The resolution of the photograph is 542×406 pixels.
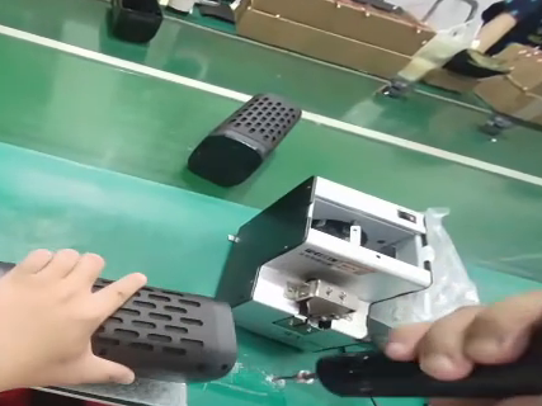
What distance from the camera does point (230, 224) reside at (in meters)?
0.591

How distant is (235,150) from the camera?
2.072 feet

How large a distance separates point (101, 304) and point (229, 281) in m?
0.259

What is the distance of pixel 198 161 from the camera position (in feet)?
2.099

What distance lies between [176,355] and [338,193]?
11.12 inches

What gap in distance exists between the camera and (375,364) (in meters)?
0.256

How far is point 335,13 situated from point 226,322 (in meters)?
1.145

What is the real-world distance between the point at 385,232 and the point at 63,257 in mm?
353

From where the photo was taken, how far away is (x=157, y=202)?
1.781 ft

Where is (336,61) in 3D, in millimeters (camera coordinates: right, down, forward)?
(134, -477, 1322)

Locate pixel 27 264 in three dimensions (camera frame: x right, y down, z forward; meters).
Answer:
(-0.162, 0.053, 0.243)

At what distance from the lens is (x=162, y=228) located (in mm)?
517

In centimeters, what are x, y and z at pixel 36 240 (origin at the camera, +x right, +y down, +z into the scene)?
(-24.9, 4.8, 39.7)

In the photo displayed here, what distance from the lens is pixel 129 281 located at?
1.013 feet

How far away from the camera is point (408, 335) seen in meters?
0.248

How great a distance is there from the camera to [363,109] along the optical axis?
162.2 cm

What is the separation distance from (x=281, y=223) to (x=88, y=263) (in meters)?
0.372
